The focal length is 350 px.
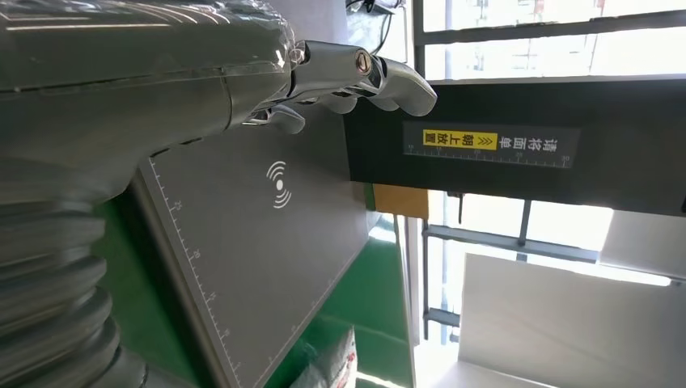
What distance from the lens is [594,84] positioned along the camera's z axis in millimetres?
341

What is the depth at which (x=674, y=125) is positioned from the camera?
32.5cm

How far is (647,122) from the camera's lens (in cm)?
33.3

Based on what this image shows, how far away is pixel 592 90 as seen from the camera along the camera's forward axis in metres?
0.343
